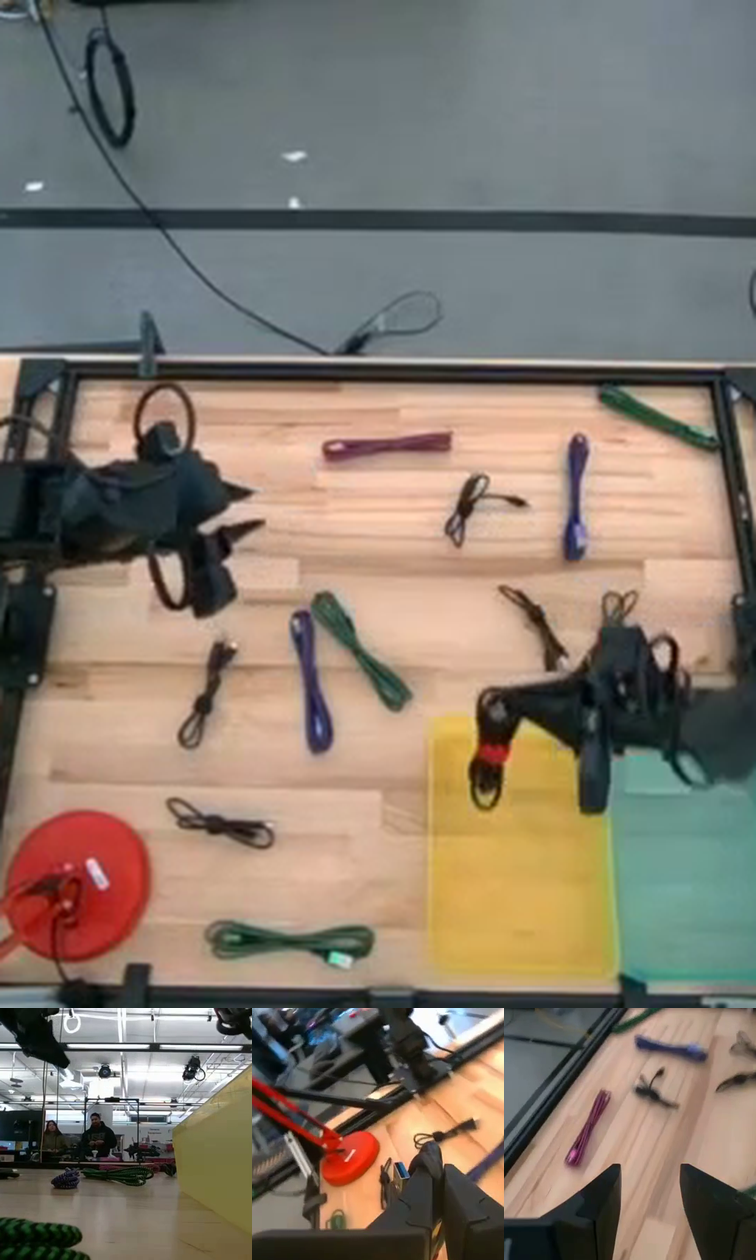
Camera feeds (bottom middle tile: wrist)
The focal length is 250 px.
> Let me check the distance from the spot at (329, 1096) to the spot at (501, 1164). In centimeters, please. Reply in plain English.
The spot at (501, 1164) lies at a distance from the spot at (329, 1096) of about 42.1cm.
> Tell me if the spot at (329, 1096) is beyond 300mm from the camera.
yep
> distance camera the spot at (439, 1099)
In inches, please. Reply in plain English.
Along the camera's viewing axis, the spot at (439, 1099) is 23.1in out.
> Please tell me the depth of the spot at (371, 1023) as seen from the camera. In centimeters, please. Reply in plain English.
The distance between the lens and the spot at (371, 1023) is 105.4cm.
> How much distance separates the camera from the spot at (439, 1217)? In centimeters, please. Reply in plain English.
The estimated depth of the spot at (439, 1217) from the camera is 8.8cm.
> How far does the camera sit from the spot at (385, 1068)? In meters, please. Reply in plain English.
Along the camera's viewing axis, the spot at (385, 1068) is 1.157m out.
